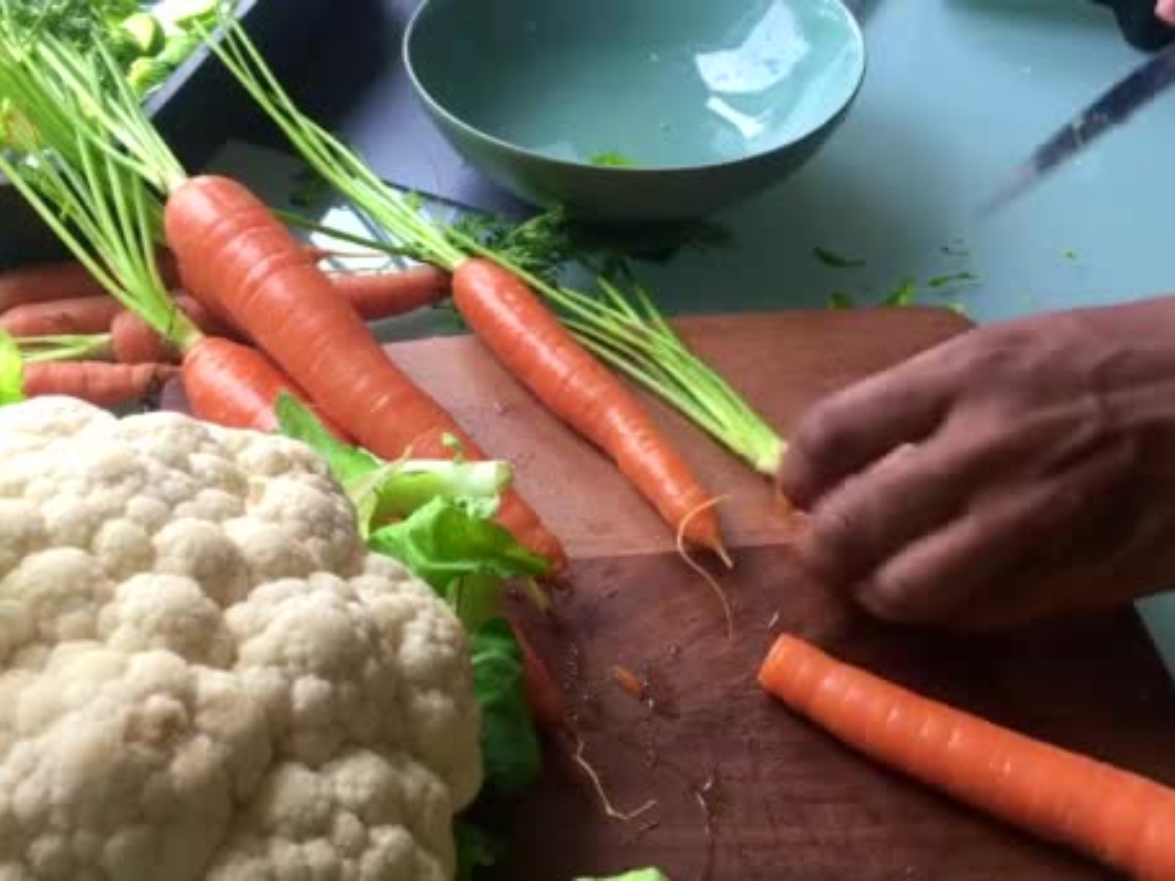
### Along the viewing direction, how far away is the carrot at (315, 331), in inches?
23.3 inches.

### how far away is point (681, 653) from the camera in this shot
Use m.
0.532 meters.

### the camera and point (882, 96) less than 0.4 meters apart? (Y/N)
N.

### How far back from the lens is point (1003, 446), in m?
0.497 meters.

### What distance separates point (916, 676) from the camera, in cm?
53.5 centimeters.

